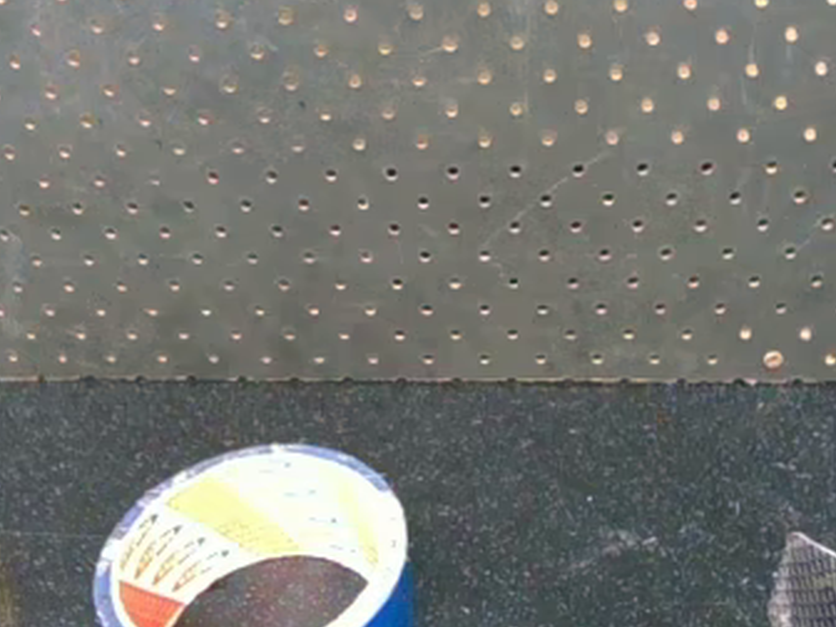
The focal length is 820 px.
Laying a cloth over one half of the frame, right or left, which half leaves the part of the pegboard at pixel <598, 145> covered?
right
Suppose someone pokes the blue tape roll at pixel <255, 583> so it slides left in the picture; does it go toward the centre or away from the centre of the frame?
away from the centre
